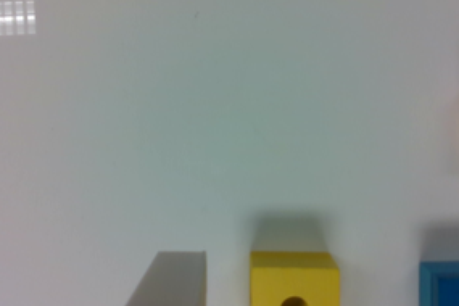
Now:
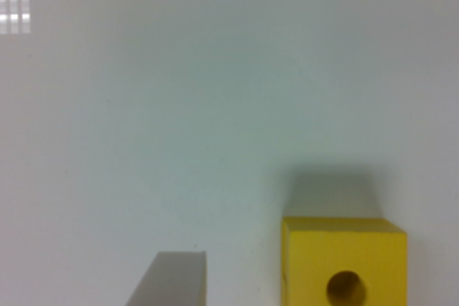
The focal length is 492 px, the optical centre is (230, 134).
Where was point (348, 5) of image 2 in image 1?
[300, 87]
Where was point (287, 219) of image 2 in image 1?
[253, 253]
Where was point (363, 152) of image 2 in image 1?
[312, 201]
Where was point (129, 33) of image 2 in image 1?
[130, 109]
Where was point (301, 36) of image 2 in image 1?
[264, 111]
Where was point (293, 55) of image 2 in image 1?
[258, 126]
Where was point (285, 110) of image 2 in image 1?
[252, 168]
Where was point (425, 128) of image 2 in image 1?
[361, 182]
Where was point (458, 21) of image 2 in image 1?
[386, 99]
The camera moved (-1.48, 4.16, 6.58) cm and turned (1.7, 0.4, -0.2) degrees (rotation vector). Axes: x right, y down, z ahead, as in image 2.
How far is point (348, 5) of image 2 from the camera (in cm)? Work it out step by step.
Match in image 1: (300, 87)
Lens distortion: small
Without the rotation = (300, 87) rotated by (-1.7, -0.4, 0.2) degrees = (296, 102)
Parallax in y = 102 - 5 = 97 px
Pixels from centre = 102 - 134 = -32 px
Depth = (focal length * move down - pixels from centre * move ahead) / parallax = (492 * 4.16 - (-32) * 6.58) / 97 = (2046.72 - (-210.56)) / 97 = 2257.28 / 97 = 23.3 cm
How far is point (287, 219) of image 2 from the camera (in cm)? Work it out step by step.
Match in image 1: (253, 253)
Lens distortion: small
Without the rotation = (253, 253) rotated by (-1.7, -0.4, 0.2) degrees = (249, 269)
Parallax in y = 269 - 219 = 50 px
Pixels from centre = 269 - 134 = 135 px
Depth = (focal length * move down - pixels from centre * move ahead) / parallax = (492 * 4.16 - 135 * 6.58) / 50 = (2046.72 - 888.3) / 50 = 1158.42 / 50 = 23.2 cm
